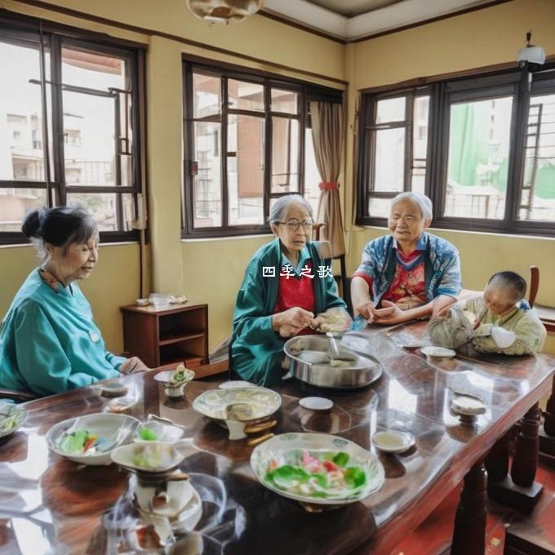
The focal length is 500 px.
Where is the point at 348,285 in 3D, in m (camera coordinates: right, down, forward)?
(0.70, 0.08, 4.96)

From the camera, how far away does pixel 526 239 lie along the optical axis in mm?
3885

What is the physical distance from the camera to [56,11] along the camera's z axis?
3096 millimetres

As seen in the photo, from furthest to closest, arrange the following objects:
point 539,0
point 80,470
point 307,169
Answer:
1. point 307,169
2. point 539,0
3. point 80,470

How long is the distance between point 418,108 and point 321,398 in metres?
3.81

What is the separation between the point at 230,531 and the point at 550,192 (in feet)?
12.6

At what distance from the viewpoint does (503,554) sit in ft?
6.49

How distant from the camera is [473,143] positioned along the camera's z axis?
168 inches

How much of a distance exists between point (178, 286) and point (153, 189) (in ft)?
2.50

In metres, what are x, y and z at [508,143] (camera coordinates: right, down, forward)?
(1.87, -1.09, 4.02)

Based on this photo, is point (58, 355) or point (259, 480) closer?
point (259, 480)

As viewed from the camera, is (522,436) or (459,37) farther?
(459,37)

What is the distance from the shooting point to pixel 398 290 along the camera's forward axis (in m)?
2.67

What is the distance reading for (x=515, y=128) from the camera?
13.0 feet

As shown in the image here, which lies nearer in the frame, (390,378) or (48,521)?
(48,521)

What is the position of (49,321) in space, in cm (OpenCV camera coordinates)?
(-82, 16, 178)

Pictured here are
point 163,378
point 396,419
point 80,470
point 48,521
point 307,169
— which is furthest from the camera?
point 307,169

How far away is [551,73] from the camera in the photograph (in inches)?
147

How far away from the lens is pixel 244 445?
1.24 m

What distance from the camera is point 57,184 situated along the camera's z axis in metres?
3.29

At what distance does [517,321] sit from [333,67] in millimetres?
3654

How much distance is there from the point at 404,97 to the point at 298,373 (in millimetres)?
3807

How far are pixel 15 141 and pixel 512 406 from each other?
312 centimetres
